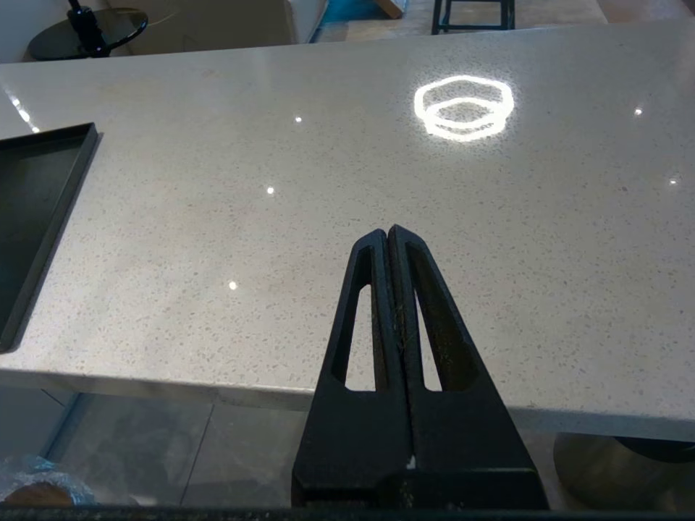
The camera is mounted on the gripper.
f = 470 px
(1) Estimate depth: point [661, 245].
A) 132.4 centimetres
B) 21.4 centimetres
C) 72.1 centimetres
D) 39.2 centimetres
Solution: D
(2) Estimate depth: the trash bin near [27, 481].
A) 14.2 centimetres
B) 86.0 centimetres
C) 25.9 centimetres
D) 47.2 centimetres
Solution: B
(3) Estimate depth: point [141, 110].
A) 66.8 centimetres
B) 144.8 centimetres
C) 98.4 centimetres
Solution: A
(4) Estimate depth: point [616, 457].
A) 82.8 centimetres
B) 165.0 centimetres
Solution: A
